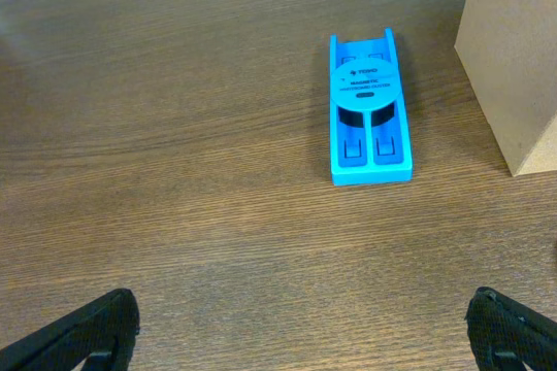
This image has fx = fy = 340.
Query: How far is the box seen at column 549, row 66 to the blue magnetic whiteboard duster seen at column 370, row 139?
a) 0.013 m b) 0.051 m c) 0.101 m d) 0.025 m
Result: c
Query: Compared to 0.08 m, is the blue magnetic whiteboard duster seen at column 370, row 139 wider?
a) No b) Yes
Result: a
Query: Along the viewing direction, how far away is the box seen at column 549, row 66?
a) 0.293 m b) 0.520 m c) 0.924 m d) 0.165 m
Result: d
Query: Need depth of the blue magnetic whiteboard duster seen at column 370, row 139 from the camera.
a) 0.223 m b) 0.145 m
Result: a
